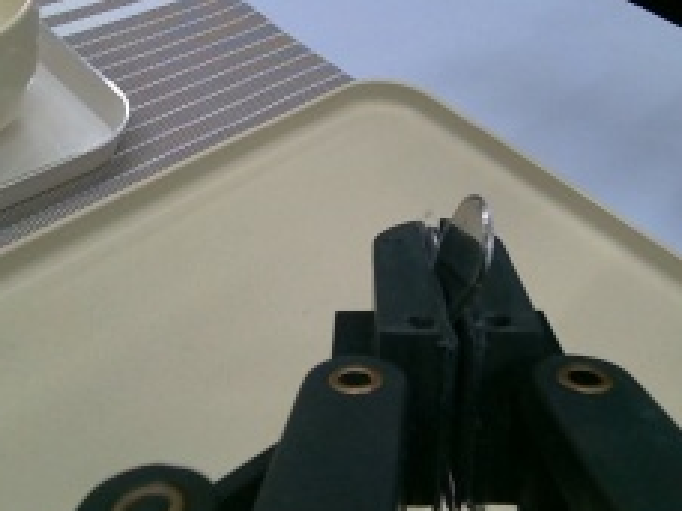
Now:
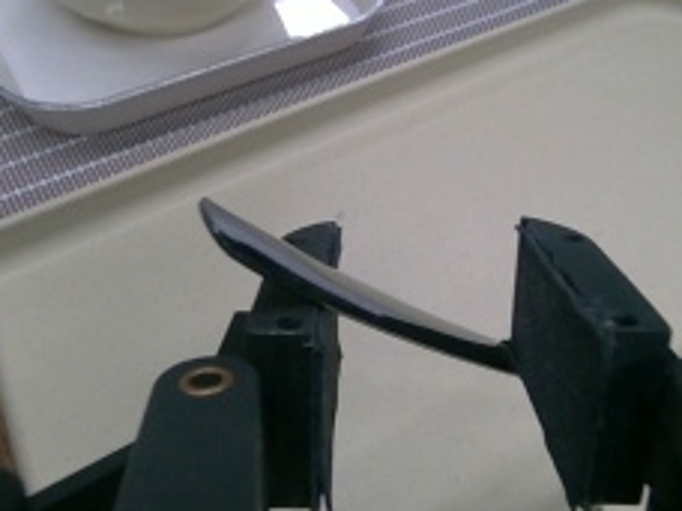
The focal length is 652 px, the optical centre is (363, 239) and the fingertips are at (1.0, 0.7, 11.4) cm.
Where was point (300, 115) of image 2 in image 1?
[40, 240]
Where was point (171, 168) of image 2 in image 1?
out of view
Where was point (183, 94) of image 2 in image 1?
out of view
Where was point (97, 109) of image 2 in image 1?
out of view
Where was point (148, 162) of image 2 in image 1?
out of view
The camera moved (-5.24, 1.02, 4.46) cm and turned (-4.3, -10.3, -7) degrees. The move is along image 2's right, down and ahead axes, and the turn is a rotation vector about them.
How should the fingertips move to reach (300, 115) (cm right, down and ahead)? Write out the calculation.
Match in image 1: (40, 240)
Lens distortion: small
With the camera's turn undone = (40, 240) rotated by (4.3, 10.3, 7) degrees = (179, 162)
Shift in x = 179 - 300 = -121 px
Pixels from centre = 179 - 363 = -184 px
Depth = (focal length · move right - pixels from centre · move ahead) / shift = (652 · (-5.24) - (-184) · 4.46) / (-121) = (-3416.48 - (-820.64)) / (-121) = -2595.84 / (-121) = 21.5 cm
Right of the camera = (x - centre x) · depth / focal length = (300 - 363) · 21.5 / 652 = -2.1 cm
Down from the camera = (y - centre y) · depth / focal length = (115 - 239) · 21.5 / 652 = -4.1 cm
From the fingertips = (right, down, depth) - fingertips = (-2.1, -4.1, 21.5) - (1.0, 0.7, 11.4) = (-3.1, -4.8, 10.1) cm
If I closed now, would that point be between the fingertips? no
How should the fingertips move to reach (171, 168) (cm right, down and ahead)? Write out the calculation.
Match in image 1: out of view, so can't triangulate
Depth ≈ 19.6 cm
Right of the camera = (x - centre x) · depth / focal length = (171 - 363) · 19.6 / 652 = -5.8 cm
Down from the camera = (y - centre y) · depth / focal length = (168 - 239) · 19.6 / 652 = -2.1 cm
From the fingertips = (right, down, depth) - fingertips = (-5.8, -2.1, 19.6) - (1.0, 0.7, 11.4) = (-6.8, -2.8, 8.2) cm
If I closed now, would that point be between the fingertips? no
